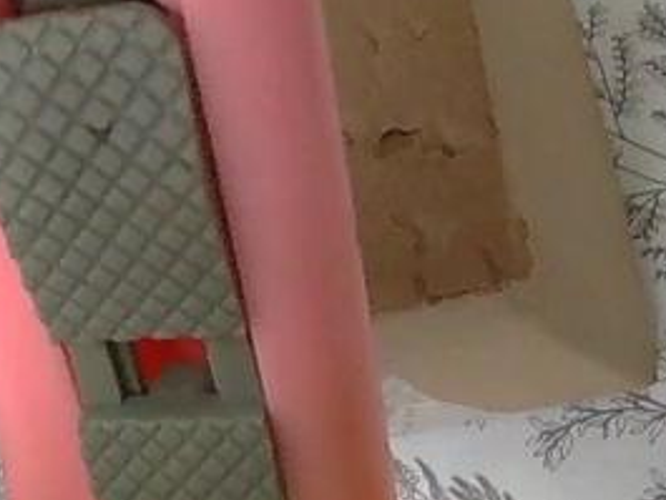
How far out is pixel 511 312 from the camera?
147 millimetres

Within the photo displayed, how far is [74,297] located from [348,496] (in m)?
0.027

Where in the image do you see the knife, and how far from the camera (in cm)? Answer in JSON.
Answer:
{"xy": [152, 244], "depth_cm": 6.8}

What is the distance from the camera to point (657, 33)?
304 millimetres

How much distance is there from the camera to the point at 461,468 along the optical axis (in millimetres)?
300

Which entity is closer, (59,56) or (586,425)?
(59,56)

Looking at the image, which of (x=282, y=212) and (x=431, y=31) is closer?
(x=282, y=212)

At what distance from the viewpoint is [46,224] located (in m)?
0.068

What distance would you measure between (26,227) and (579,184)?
0.515ft

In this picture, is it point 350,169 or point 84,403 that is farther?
point 350,169

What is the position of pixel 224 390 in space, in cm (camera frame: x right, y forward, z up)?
(-0.8, 7.4, -1.1)

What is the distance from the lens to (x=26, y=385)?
75mm

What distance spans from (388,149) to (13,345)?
82 mm

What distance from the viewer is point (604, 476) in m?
0.285

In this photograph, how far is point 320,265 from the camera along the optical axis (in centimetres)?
7.2

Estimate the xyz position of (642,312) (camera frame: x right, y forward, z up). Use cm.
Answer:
(8.0, 26.8, -1.6)

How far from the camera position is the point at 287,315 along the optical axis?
2.84 inches
